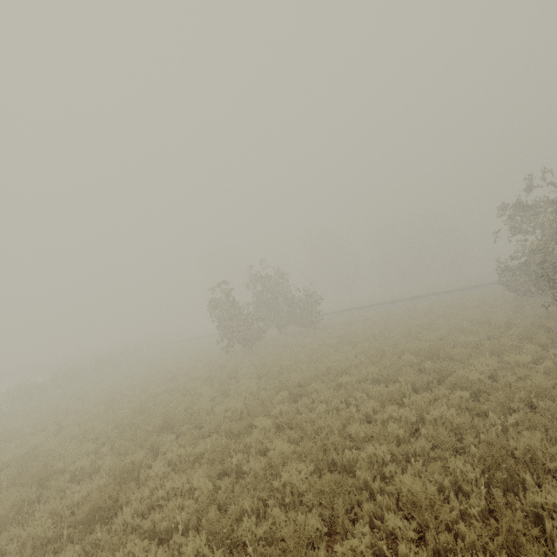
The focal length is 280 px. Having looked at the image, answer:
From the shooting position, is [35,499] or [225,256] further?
[225,256]

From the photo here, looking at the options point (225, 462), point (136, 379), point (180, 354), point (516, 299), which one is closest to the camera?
point (225, 462)

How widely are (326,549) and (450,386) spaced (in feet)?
18.7

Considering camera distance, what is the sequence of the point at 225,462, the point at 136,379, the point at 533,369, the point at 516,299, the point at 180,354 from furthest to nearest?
the point at 180,354 > the point at 516,299 > the point at 136,379 > the point at 533,369 > the point at 225,462

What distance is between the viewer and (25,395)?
20.2m

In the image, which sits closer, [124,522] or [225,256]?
[124,522]

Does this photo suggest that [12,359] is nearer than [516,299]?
No

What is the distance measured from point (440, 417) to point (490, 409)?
3.83ft

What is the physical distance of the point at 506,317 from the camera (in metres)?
15.5

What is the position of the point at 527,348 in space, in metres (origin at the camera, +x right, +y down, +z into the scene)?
(8.63, 2.43, 9.64)

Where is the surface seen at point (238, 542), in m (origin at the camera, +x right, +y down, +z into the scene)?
(-0.60, 4.01, 4.23)

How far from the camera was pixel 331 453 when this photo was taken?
5.84 meters

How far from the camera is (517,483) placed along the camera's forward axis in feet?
14.0

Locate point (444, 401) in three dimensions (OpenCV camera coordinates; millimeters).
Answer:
(4330, 3216, 7273)

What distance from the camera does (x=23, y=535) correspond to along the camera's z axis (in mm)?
4898

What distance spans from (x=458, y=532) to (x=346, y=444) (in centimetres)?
254

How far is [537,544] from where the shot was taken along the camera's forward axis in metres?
3.45

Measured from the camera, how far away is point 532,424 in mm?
5523

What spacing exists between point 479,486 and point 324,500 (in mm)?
2417

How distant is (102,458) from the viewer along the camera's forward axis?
8.22 m

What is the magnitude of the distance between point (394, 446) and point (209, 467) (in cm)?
410

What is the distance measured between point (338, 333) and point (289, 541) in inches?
658

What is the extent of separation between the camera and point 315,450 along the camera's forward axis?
582 cm
